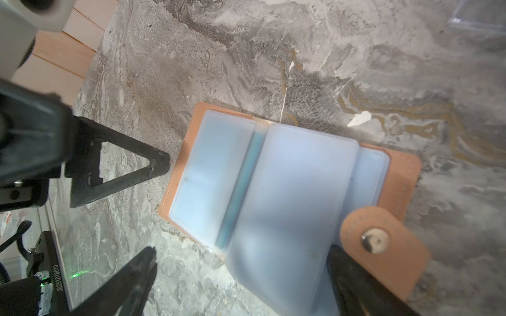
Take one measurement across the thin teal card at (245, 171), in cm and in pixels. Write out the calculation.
Real span: about 8.4 cm
Opposite edges: (220, 247), (261, 127)
Apparent span = sqrt((261 - 220)^2 + (247 - 127)^2) = 127 px
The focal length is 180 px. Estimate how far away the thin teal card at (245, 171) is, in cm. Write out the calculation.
Distance = focal length * real span / apparent span = 180 * 8.4 / 127 = 11.9 cm
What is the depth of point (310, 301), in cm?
8.8
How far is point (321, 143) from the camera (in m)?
0.10
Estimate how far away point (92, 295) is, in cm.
6.5
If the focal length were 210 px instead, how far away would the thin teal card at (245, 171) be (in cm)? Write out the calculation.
Distance = focal length * real span / apparent span = 210 * 8.4 / 127 = 13.9 cm
